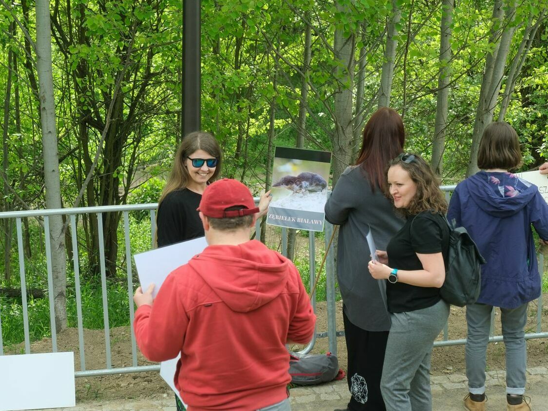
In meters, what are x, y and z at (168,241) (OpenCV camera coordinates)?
(-0.57, 0.19, 3.43)

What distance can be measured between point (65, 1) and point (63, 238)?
589 centimetres

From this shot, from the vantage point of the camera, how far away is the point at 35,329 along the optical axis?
7.52 m

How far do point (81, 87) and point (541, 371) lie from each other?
26.9 feet

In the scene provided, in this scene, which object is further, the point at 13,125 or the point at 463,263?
the point at 13,125

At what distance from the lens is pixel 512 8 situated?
24.0ft

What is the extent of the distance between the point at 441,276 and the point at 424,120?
34.2ft

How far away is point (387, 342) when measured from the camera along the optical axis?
3485mm

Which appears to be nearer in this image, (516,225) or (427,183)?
(427,183)

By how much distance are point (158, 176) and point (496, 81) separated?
660 cm

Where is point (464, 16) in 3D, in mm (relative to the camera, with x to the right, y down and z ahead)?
(2353, -2342, 7920)

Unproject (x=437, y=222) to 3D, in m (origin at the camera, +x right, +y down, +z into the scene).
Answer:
(0.83, 0.09, 3.24)

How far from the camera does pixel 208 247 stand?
2.29 meters

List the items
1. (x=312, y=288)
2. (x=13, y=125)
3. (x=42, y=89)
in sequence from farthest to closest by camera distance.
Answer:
1. (x=13, y=125)
2. (x=42, y=89)
3. (x=312, y=288)

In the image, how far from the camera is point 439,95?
9312 millimetres

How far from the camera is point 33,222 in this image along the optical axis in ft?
46.6

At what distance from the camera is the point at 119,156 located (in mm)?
11745

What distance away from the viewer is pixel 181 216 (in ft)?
11.3

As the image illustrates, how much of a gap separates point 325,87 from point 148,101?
5.19 m

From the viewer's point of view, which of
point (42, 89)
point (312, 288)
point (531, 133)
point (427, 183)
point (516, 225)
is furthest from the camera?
point (531, 133)

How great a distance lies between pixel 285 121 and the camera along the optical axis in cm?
1146

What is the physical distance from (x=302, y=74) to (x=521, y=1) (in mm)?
2502

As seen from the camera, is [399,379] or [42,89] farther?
[42,89]
